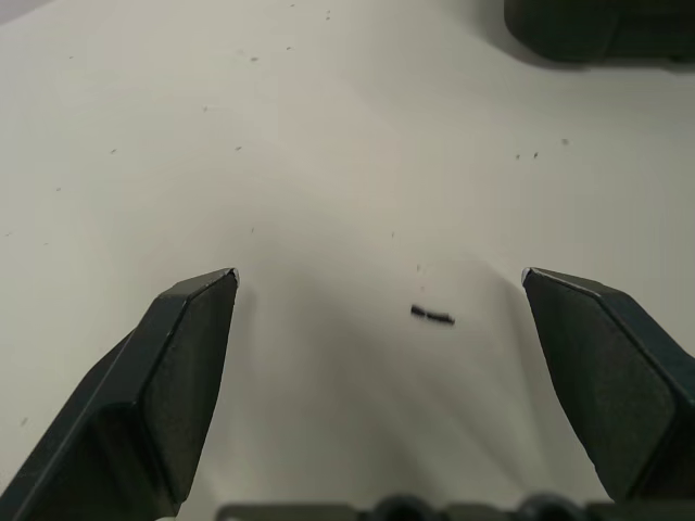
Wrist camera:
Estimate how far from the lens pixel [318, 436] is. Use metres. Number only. 0.095
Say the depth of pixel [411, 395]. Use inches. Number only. 3.9
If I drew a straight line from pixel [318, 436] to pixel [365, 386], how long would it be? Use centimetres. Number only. 1.5
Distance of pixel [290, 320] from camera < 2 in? no
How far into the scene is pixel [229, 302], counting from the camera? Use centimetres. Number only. 9.5
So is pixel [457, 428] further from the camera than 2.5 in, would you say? yes
